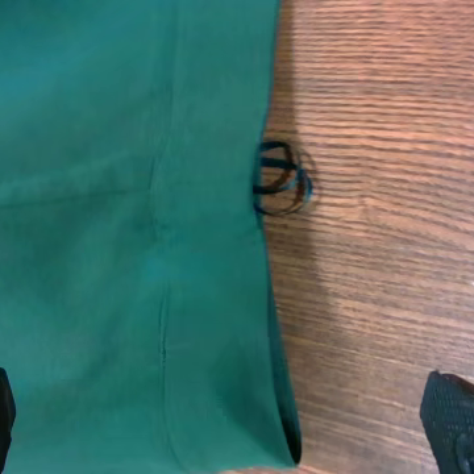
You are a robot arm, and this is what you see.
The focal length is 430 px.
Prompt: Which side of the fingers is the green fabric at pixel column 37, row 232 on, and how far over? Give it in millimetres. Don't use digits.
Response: Left eighty-five millimetres.

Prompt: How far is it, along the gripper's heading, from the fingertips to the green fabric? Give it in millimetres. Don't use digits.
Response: One hundred one millimetres.

